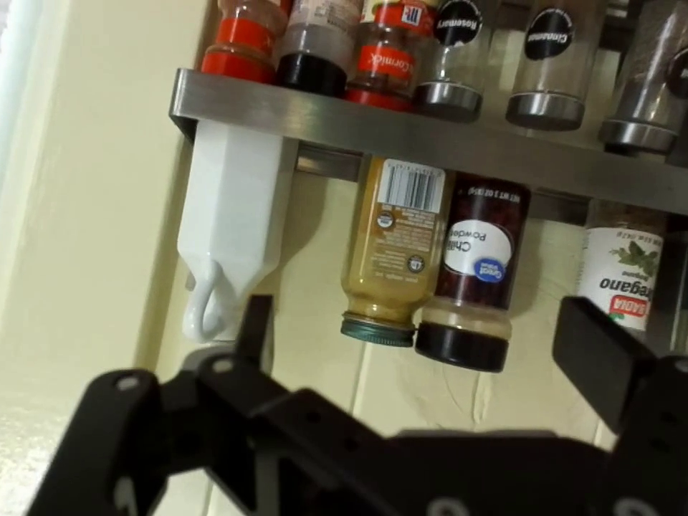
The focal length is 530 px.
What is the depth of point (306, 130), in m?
0.274
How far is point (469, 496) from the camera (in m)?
0.075
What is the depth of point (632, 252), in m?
0.317
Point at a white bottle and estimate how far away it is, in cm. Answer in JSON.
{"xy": [244, 160], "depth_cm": 29.3}
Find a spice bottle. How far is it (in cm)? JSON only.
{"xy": [464, 328], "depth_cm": 28.2}
